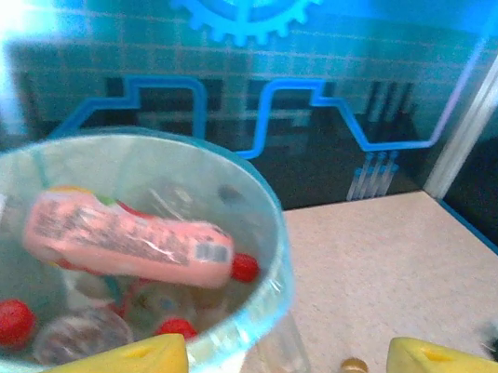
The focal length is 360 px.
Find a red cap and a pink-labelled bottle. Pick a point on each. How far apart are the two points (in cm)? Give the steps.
Red cap: pixel (8, 321), depth ≈ 25.8 cm
Pink-labelled bottle: pixel (73, 228), depth ≈ 28.6 cm
Difference across the image ≈ 7.3 cm
Depth difference = 28.6 - 25.8 = 2.8 cm
Distance = √(difference across the image² + depth difference²) = √(7.3² + 2.8²) = 7.8 cm
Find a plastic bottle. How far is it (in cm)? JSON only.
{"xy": [286, 365], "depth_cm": 52.7}
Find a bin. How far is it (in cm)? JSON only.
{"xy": [114, 162], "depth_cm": 38.1}
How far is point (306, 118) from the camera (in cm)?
69.0
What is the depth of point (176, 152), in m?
0.38
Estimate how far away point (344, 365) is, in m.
0.52
